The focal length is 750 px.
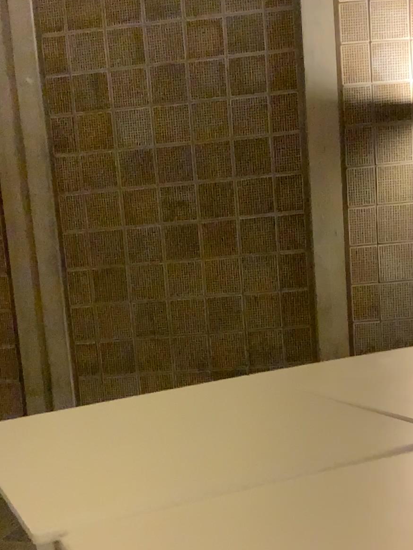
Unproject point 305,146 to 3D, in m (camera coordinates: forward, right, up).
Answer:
(4.96, 0.64, 0.82)

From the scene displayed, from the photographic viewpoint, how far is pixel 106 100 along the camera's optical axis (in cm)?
505

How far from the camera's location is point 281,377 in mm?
1511

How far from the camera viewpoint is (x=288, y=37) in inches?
194

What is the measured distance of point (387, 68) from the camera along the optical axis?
16.6ft

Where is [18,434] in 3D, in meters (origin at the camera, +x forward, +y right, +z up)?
(1.26, -0.32, -0.27)

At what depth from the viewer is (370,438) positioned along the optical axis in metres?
1.08

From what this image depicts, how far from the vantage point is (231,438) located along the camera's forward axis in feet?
3.71

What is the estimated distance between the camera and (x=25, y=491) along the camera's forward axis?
95cm

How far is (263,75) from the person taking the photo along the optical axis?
16.3ft

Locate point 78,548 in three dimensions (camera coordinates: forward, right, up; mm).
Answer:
(782, -136, -291)

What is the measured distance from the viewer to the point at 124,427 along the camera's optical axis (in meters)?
1.26
